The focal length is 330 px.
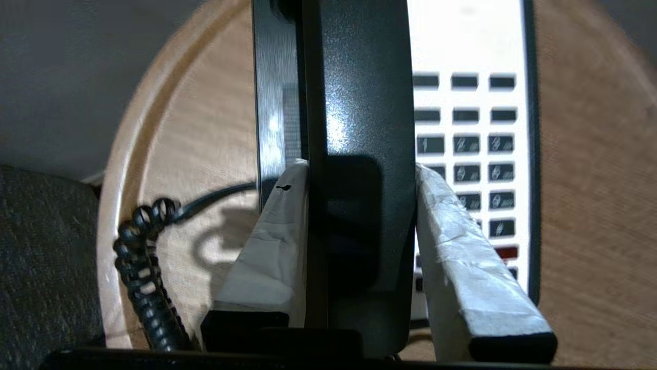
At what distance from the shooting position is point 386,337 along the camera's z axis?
0.132 metres

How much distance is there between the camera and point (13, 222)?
1.266ft

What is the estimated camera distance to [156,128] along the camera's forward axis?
0.631 ft

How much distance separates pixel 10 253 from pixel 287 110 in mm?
395

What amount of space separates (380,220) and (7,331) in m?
0.393

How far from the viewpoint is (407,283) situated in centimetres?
12.7

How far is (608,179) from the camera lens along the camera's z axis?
0.841 feet

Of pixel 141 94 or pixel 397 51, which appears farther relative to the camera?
pixel 141 94

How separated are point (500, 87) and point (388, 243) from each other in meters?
0.125

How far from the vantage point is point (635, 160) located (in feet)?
0.859

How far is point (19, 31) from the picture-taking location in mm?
257

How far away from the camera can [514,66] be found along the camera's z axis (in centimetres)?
18.7

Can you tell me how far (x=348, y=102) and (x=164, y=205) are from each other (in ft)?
0.422

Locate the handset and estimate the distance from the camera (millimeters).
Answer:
(360, 92), 118 millimeters

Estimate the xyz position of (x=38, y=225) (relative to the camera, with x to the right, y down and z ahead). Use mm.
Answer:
(-386, 44, 428)

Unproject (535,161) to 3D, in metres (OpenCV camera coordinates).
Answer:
(0.115, -0.017, 0.189)

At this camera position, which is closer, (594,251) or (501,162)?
(501,162)

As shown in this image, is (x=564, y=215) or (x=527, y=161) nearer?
(x=527, y=161)
